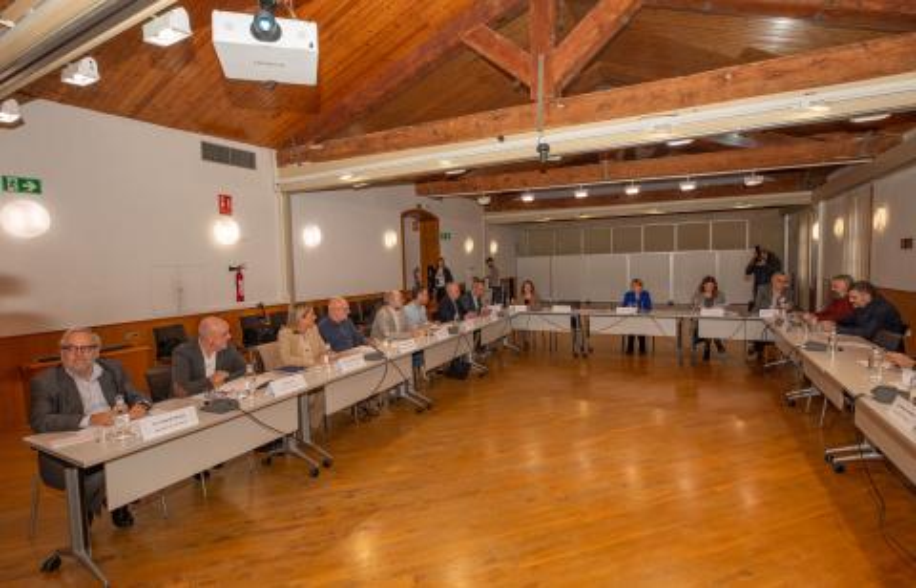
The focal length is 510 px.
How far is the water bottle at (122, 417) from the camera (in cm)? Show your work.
Edge pixels: (122, 395), (121, 440)
Actual span ~ 22.8 cm
Span in pixels = sqrt((122 - 121)**2 + (440 - 395)**2) = 45 px
Distance from the camera = focal length * actual span / span in pixels = 510 * 22.8 / 45 = 258.4 cm
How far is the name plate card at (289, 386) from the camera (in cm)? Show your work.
Edge pixels: (266, 391), (305, 379)
Actual span ~ 28.2 cm
Span in pixels = sqrt((305 - 266)**2 + (391 - 379)**2) = 41 px
Distance from the camera = focal length * actual span / span in pixels = 510 * 28.2 / 41 = 350.8 cm
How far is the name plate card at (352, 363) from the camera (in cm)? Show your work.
Edge pixels: (335, 367), (365, 360)
Actual span ~ 25.6 cm
Span in pixels = sqrt((365 - 335)**2 + (367 - 360)**2) = 31 px
Distance from the camera = focal length * actual span / span in pixels = 510 * 25.6 / 31 = 421.2 cm
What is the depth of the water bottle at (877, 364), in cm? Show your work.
Edge pixels: (876, 348), (878, 384)
Actual span ~ 23.9 cm
Span in pixels = sqrt((878 - 876)**2 + (384 - 348)**2) = 36 px
Distance from the camera = focal length * actual span / span in pixels = 510 * 23.9 / 36 = 338.6 cm
